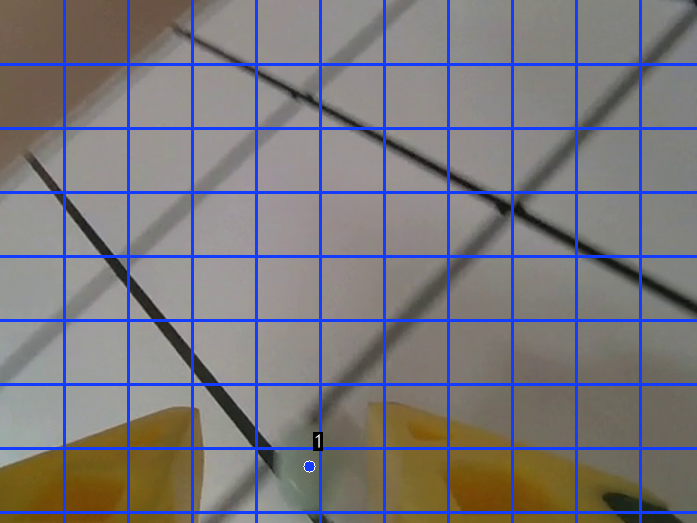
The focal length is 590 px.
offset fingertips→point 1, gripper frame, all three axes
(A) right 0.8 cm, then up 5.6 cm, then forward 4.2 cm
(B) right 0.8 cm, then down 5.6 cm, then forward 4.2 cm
B
